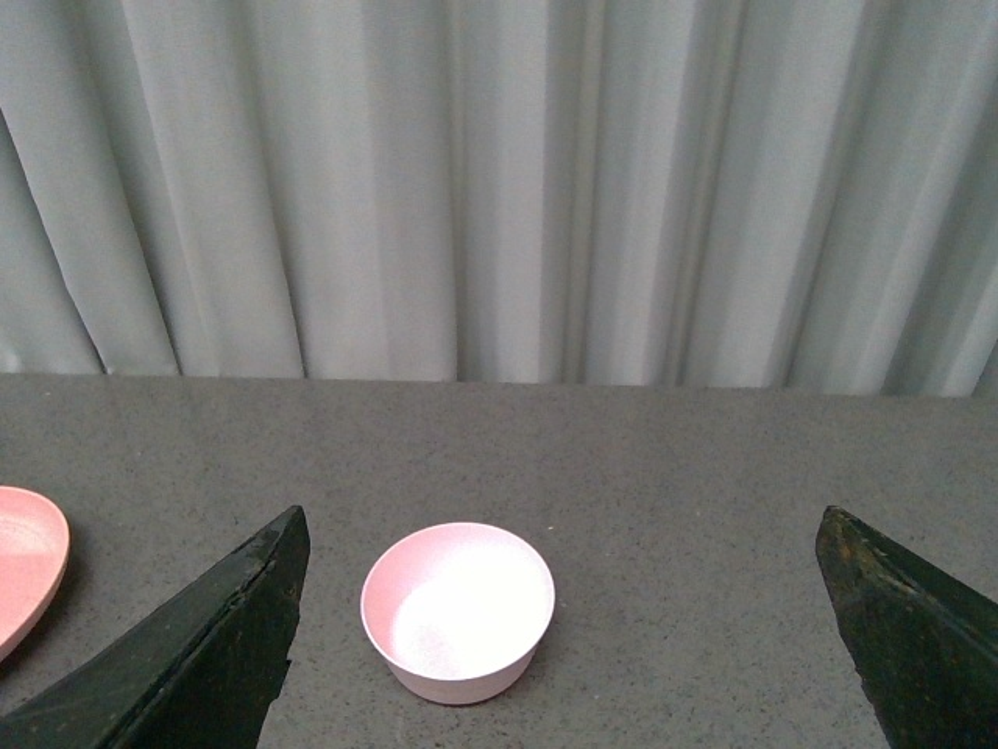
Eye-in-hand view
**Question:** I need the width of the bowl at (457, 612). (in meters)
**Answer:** 0.122 m

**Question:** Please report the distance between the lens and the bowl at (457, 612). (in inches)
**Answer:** 16.9 in

